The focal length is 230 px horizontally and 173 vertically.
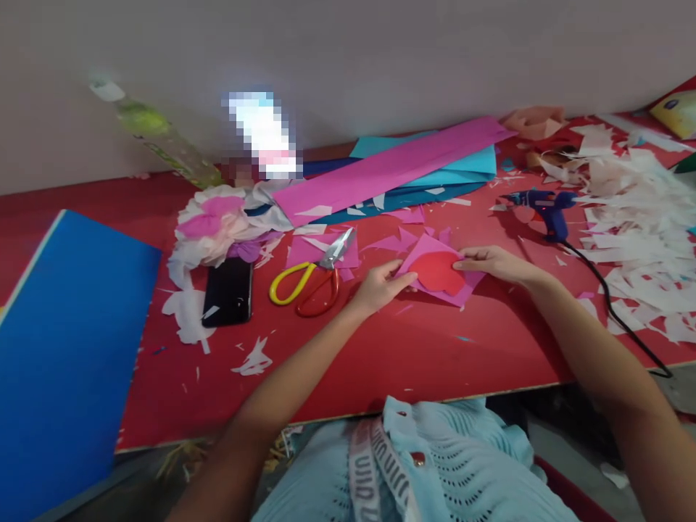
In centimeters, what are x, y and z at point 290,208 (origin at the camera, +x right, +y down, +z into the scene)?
(-10.6, -13.1, 44.4)

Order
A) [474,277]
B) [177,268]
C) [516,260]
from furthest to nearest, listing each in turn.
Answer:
[177,268] → [474,277] → [516,260]

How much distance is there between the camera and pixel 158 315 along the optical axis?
391 mm

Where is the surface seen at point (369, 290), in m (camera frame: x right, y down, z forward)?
(0.030, 0.052, 0.301)

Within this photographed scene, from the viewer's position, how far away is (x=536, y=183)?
42.1cm

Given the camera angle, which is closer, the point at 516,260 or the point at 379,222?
the point at 516,260

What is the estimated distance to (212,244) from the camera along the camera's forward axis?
0.387 metres

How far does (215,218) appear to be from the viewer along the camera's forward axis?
410 millimetres

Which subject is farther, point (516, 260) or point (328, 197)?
point (328, 197)

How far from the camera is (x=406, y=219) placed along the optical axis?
414 millimetres

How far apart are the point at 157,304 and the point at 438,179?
22.75 inches

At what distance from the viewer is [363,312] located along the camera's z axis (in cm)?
29.8

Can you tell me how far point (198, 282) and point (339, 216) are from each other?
0.288 m

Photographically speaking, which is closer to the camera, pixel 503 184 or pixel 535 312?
pixel 535 312

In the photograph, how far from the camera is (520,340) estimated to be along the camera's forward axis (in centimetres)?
29.6

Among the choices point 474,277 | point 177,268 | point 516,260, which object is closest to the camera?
point 516,260

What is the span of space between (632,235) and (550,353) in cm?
30.0

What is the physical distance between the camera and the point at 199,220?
41.4cm

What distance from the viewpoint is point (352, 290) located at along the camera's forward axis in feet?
1.212

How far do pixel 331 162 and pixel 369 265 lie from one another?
288 millimetres

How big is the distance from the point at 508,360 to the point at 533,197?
1.076 feet

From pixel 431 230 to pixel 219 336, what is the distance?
41.3cm

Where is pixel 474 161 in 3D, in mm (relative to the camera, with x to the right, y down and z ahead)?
(244, -254, 422)
